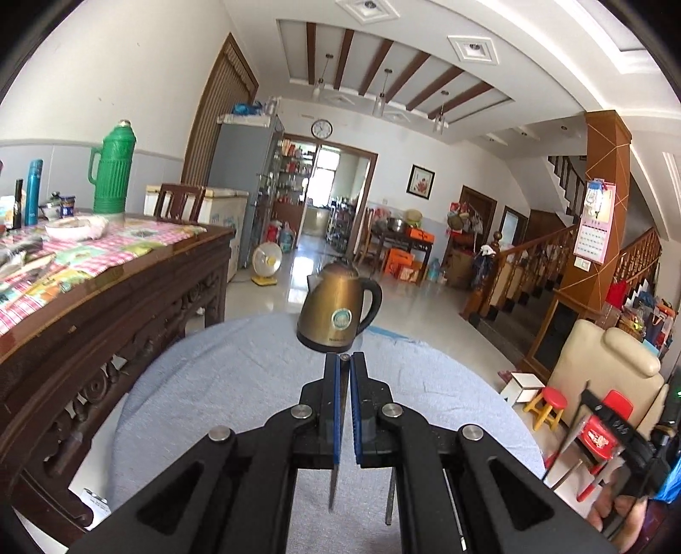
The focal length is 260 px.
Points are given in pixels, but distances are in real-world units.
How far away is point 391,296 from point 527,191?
413.2 centimetres

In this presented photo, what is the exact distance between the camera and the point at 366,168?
434.2 cm

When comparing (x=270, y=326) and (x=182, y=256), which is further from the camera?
(x=270, y=326)

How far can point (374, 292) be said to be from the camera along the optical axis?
2.333 ft

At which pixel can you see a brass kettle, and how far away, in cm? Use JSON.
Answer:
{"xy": [339, 315], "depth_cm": 63.4}

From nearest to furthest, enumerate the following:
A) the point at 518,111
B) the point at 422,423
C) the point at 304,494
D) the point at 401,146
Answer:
the point at 422,423, the point at 304,494, the point at 518,111, the point at 401,146

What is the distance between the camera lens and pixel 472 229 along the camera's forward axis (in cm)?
468.2

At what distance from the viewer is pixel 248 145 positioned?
2.405m

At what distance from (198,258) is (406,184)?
176.84 inches

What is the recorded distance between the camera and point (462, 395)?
0.582 metres

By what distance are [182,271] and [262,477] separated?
1.980 feet

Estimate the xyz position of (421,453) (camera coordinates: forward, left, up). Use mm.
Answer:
(60, -23, -44)

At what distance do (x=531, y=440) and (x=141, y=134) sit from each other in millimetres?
2409

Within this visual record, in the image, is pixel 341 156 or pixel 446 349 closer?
pixel 446 349

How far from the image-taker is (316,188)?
177.77 inches

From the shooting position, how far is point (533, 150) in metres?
3.015

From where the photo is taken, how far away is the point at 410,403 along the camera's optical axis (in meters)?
0.523

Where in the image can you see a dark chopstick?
[333,486]

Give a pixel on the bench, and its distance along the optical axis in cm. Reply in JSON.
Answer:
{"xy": [221, 384], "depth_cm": 44.4}

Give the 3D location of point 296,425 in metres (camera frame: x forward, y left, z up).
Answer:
(0.074, 0.013, -0.041)
